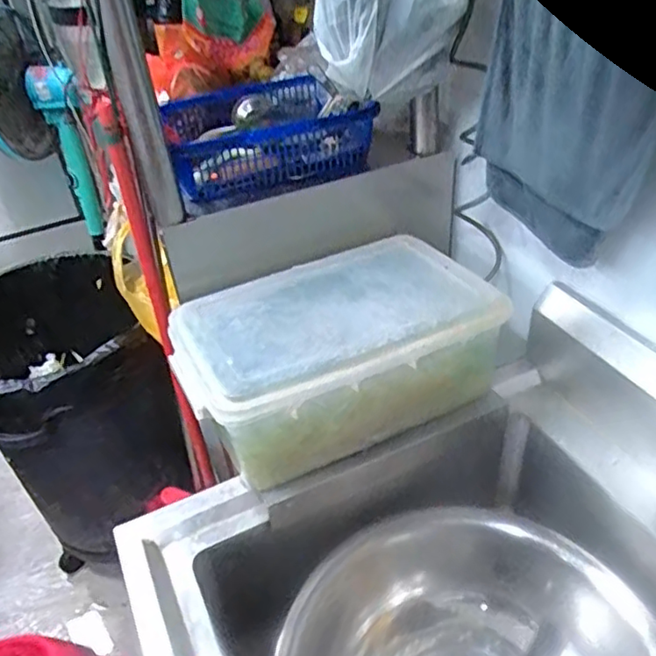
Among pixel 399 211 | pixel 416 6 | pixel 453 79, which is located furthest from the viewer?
pixel 399 211

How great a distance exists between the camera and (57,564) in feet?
5.600

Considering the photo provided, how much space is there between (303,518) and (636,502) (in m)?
0.441

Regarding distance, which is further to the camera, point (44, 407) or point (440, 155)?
point (44, 407)

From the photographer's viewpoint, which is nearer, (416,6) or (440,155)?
(416,6)

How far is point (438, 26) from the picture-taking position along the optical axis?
0.794m

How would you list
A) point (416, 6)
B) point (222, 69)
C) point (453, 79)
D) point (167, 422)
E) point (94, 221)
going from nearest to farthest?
point (416, 6) < point (453, 79) < point (222, 69) < point (167, 422) < point (94, 221)

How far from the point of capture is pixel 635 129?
645mm

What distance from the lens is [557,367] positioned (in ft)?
3.251

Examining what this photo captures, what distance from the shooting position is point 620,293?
857 mm

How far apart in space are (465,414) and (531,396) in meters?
0.126

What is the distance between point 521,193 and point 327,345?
0.326m

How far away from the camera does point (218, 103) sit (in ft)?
3.738

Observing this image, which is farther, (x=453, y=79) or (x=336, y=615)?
(x=453, y=79)

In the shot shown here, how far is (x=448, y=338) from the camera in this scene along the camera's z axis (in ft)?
2.676

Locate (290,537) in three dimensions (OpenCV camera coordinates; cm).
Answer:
(-4.9, 27.5, 82.0)

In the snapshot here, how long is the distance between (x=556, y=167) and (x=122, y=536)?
0.711 meters

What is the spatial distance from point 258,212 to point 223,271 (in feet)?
0.388

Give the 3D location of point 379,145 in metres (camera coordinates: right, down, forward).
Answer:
(0.088, -0.315, 1.073)

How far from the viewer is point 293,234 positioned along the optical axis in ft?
3.438

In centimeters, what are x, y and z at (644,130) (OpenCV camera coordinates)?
(32.5, -20.3, 64.0)

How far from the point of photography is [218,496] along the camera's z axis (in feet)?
2.751

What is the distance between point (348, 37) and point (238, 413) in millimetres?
490
